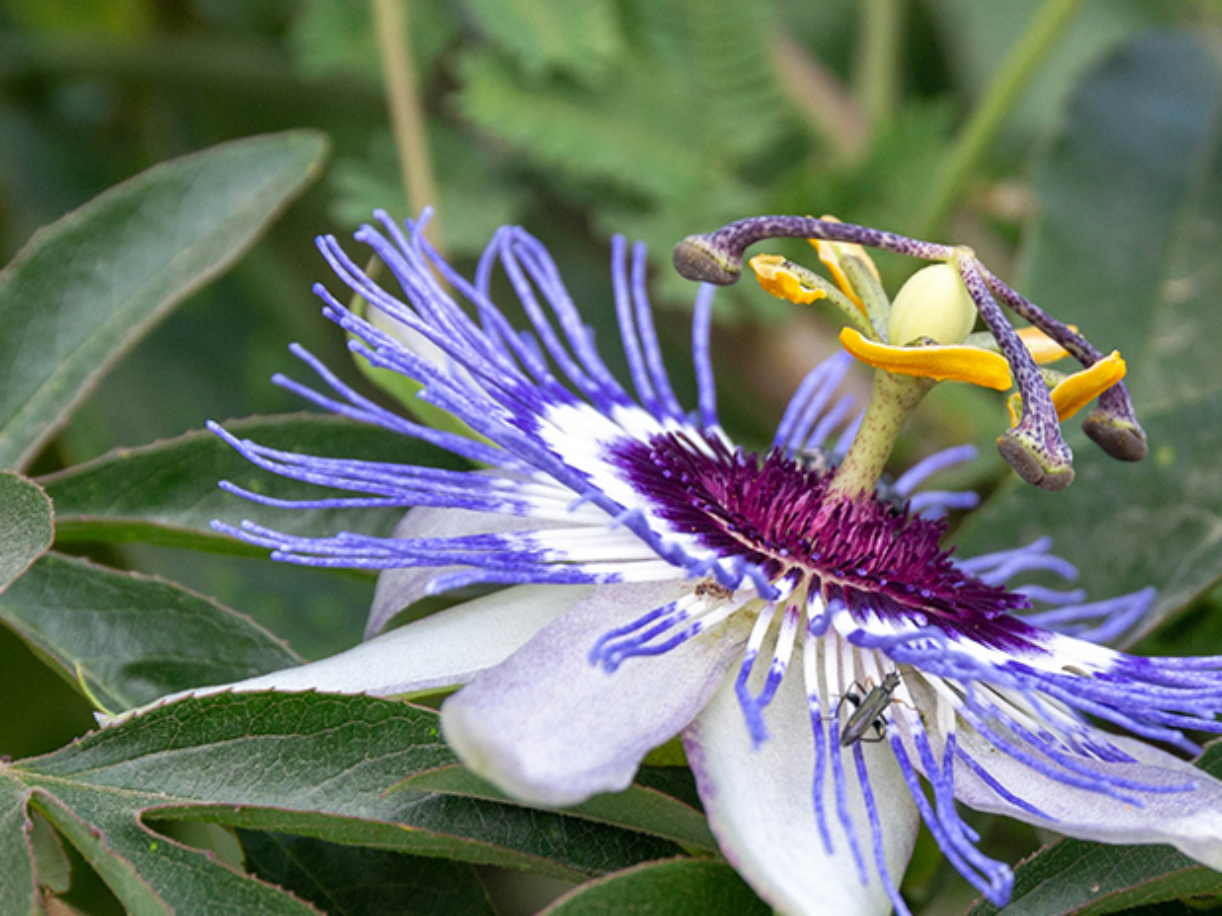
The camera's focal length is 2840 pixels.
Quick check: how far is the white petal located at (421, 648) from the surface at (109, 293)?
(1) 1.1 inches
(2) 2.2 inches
(2)

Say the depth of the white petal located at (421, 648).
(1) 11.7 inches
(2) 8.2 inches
(2)

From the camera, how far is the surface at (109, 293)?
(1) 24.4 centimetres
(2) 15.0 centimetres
(1)

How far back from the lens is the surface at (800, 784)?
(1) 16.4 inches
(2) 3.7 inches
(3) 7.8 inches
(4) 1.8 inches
(3)

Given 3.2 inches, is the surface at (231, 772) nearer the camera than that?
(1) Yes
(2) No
(2)

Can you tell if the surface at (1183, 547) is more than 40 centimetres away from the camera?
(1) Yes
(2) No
(2)

